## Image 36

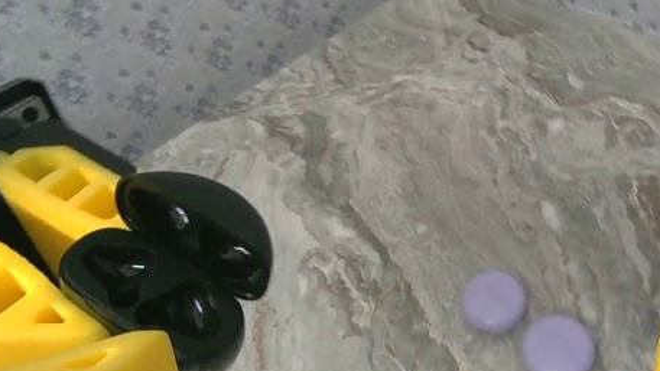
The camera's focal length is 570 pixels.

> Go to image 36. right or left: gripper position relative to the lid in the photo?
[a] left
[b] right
b
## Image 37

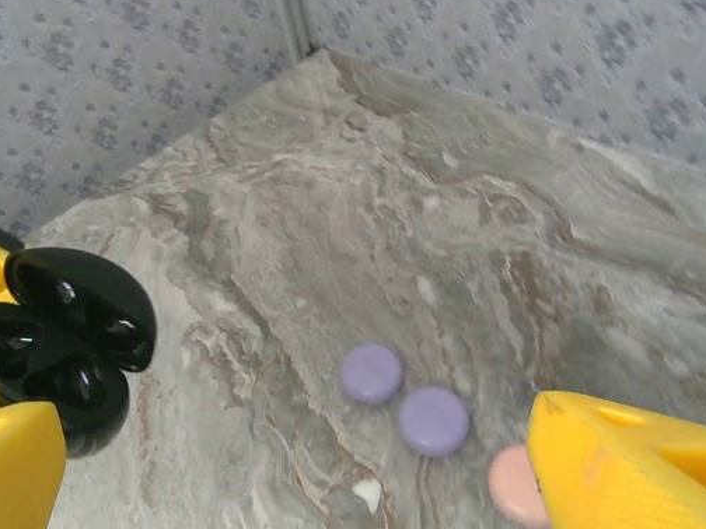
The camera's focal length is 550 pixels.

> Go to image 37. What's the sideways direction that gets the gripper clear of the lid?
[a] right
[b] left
a
